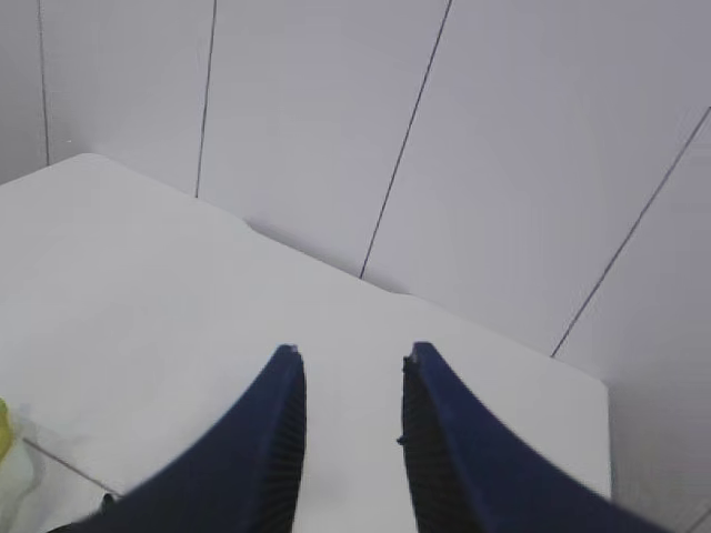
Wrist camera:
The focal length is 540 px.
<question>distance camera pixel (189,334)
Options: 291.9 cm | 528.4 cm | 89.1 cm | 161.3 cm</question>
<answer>89.1 cm</answer>
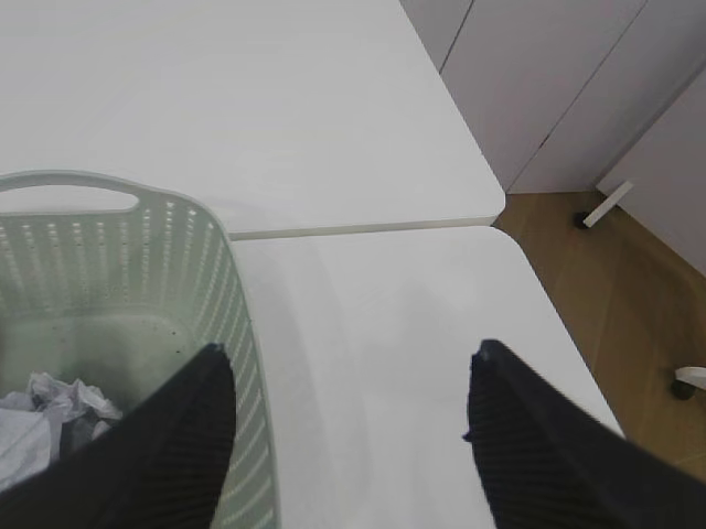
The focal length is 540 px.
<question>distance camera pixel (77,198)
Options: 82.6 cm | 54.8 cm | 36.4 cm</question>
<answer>36.4 cm</answer>
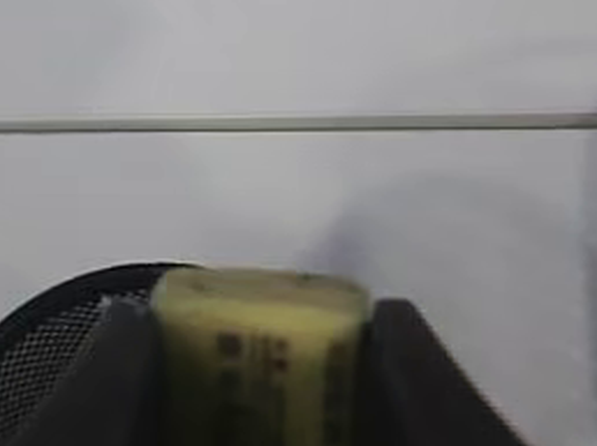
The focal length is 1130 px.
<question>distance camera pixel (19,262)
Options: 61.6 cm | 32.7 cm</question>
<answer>32.7 cm</answer>
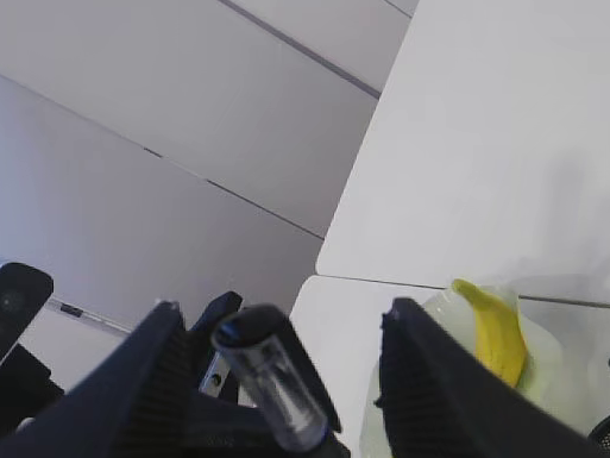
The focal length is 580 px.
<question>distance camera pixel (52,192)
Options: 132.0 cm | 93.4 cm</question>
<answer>132.0 cm</answer>
